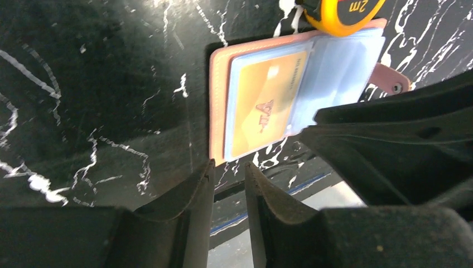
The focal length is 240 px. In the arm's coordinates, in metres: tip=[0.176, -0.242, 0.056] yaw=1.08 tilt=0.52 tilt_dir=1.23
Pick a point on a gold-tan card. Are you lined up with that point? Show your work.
Gold-tan card: at (270, 77)
Going straight down, the gripper lands at: (200, 125)
Gap right in the picture: about 0.049 m
Gap up in the picture: about 0.032 m
Picture right, in the arm's axes = (cos(yaw), sin(yaw)) = (cos(1.08), sin(1.08)) = (0.471, 0.882)
Picture up, in the arm's axes = (-sin(yaw), cos(yaw)) = (-0.882, 0.471)
Move = gap right * picture right + gap up * picture up = 0.049 * (0.471, 0.882) + 0.032 * (-0.882, 0.471) = (-0.005, 0.058) m
Goal = tip + move = (0.176, -0.242) + (-0.005, 0.058) = (0.171, -0.184) m
Distance to move = sqrt((-0.005)^2 + 0.058^2) = 0.058 m
Lined up (within 0.02 m)? 0.058 >= 0.02, so no
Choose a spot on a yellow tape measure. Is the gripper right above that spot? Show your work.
Yellow tape measure: at (339, 17)
Going straight down, the gripper lands at: (200, 125)
Gap right in the picture: about 0.085 m
Gap up in the picture: about 0.068 m
Picture right, in the arm's axes = (cos(yaw), sin(yaw)) = (cos(1.08), sin(1.08)) = (0.471, 0.882)
Picture up, in the arm's axes = (-sin(yaw), cos(yaw)) = (-0.882, 0.471)
Move = gap right * picture right + gap up * picture up = 0.085 * (0.471, 0.882) + 0.068 * (-0.882, 0.471) = (-0.020, 0.107) m
Goal = tip + move = (0.176, -0.242) + (-0.020, 0.107) = (0.156, -0.135) m
Distance to move = sqrt((-0.020)^2 + 0.107^2) = 0.109 m
Lined up (within 0.02 m)? 0.109 >= 0.02, so no
